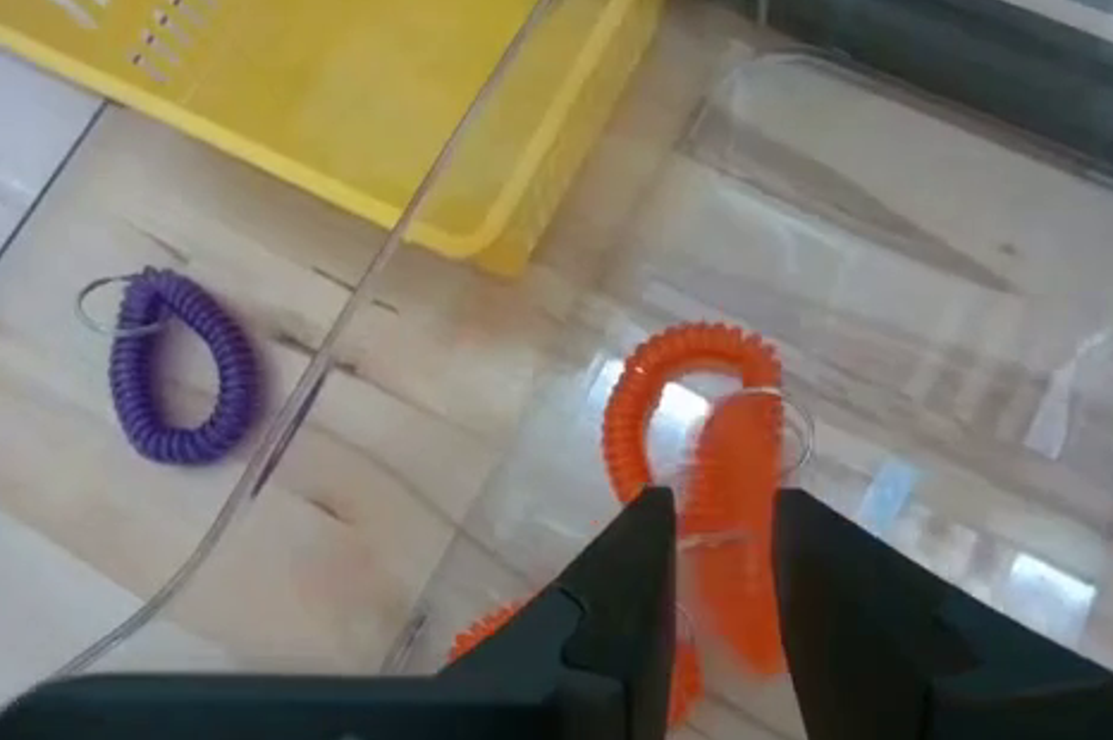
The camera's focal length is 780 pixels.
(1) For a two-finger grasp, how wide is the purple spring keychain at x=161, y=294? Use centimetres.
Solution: That'd be about 3.9 cm.
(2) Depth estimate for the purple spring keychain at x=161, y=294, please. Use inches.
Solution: 8.7 in from the camera.
